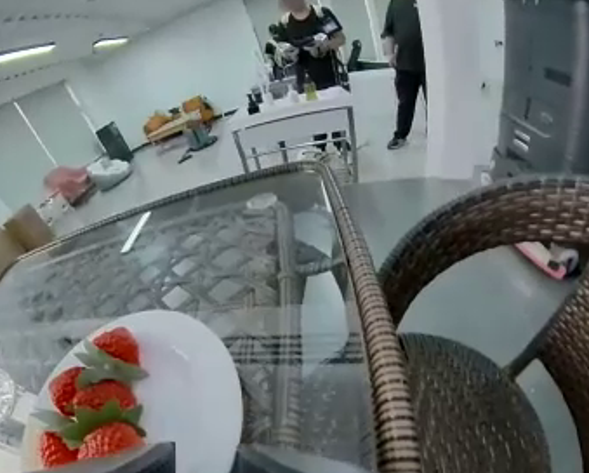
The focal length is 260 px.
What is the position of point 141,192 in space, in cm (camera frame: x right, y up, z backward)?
(-201.2, 70.7, -325.7)

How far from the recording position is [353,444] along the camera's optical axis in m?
0.098

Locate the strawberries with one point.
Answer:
(92, 399)

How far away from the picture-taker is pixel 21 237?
2.483 m

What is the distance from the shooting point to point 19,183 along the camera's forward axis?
2.804m

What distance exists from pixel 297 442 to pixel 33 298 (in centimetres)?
36.3

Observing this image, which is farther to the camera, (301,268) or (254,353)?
(301,268)

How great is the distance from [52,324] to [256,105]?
1459 mm

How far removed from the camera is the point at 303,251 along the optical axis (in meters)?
0.210

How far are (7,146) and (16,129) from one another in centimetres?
40.1

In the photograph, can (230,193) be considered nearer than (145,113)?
Yes

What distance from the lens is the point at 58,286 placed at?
9.17 inches

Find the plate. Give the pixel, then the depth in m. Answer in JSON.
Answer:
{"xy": [178, 383], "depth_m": 0.130}

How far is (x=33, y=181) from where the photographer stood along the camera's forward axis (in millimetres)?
3077

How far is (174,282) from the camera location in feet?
0.674

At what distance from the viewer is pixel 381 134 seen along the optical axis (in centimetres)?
301.0

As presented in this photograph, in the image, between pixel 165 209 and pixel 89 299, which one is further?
pixel 165 209

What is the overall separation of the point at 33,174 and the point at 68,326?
16.682ft

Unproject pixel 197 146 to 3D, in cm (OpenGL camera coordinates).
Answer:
(-144.8, 148.2, -406.0)
